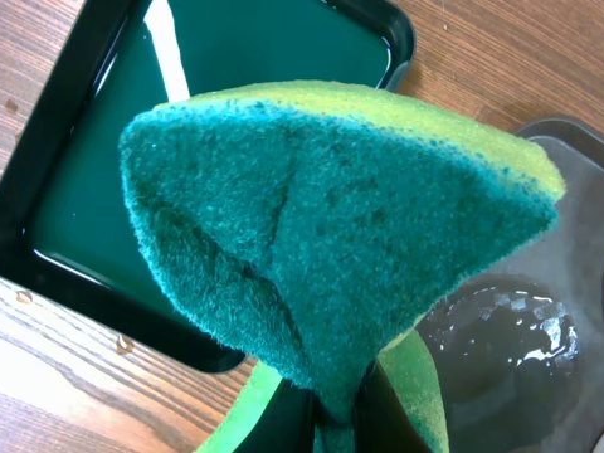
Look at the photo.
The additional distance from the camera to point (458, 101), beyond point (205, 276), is 0.224m.
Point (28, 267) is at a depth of 0.294m.
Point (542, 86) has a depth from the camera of 0.296m.
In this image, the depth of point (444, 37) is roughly 0.293m.
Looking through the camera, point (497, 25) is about 0.291m away.
